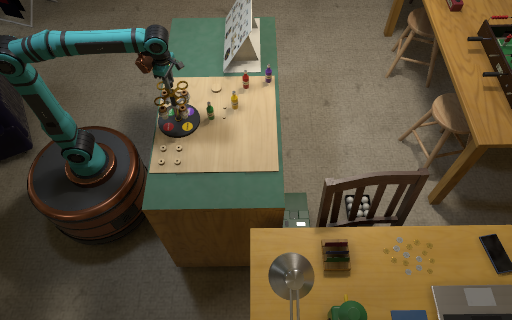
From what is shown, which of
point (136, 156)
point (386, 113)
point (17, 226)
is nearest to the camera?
point (136, 156)

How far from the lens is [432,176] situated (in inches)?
100.89

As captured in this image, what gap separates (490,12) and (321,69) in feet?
3.85

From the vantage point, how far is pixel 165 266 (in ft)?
7.45

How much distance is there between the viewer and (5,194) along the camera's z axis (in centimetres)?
253.6

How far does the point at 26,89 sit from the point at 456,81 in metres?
1.98

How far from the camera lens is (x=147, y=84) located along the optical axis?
302.8cm

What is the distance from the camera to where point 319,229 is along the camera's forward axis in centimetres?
158.3

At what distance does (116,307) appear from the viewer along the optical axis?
7.067 feet

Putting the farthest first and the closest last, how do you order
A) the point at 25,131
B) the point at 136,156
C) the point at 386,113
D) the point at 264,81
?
the point at 386,113
the point at 25,131
the point at 136,156
the point at 264,81

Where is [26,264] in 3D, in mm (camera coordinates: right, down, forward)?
(-1335, 608, 2289)

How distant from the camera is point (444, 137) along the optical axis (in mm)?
2288

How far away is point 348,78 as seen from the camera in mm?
3032

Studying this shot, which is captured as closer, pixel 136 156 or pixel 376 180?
pixel 376 180

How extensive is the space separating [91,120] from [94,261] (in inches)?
42.06

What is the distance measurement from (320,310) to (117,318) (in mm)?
1247

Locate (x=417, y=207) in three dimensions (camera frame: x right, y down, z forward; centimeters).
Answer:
(100.5, 29.5, 244.7)

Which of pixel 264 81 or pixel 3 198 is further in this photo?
pixel 3 198

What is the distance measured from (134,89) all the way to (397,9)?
2.12m

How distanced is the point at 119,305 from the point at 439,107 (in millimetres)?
2133

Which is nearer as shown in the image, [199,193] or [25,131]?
[199,193]

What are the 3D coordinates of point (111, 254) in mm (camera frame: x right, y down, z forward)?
(-850, 556, 2314)

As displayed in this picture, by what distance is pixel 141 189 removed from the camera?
2.21 m
